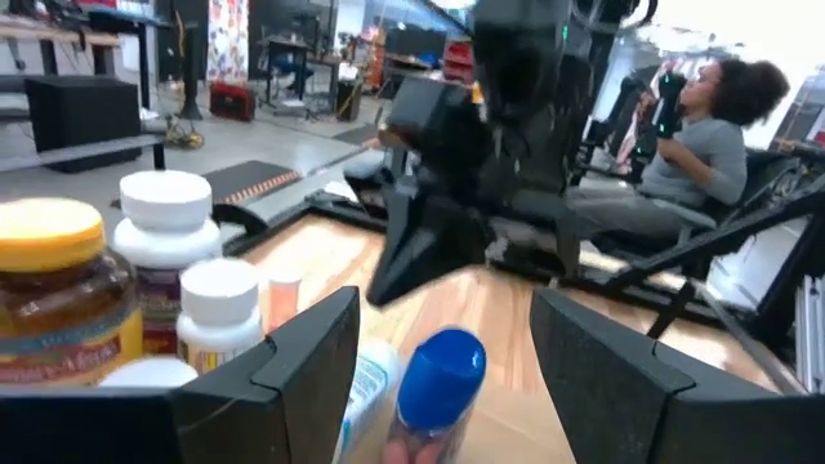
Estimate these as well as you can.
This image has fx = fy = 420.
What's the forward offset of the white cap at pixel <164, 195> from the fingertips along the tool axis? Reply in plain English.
The approach depth from the fingertips to the white cap at pixel <164, 195> is about 14.9 centimetres.
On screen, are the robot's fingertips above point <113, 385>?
Yes.
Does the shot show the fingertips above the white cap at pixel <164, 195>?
No.
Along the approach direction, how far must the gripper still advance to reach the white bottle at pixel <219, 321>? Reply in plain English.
Counting only the direction the gripper points, the white bottle at pixel <219, 321> is ahead of the jaw tips by 11.2 centimetres.
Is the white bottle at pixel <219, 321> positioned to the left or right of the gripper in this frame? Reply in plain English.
Horizontally, the white bottle at pixel <219, 321> is offset from the gripper to the left.
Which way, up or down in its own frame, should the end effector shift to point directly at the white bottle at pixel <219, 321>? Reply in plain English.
For pointing at the white bottle at pixel <219, 321>, the required vertical shift in the end effector's frame is down.
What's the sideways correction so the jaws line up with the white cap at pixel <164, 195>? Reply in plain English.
The arm's lateral step to align the jaws with the white cap at pixel <164, 195> is 16.4 centimetres left.
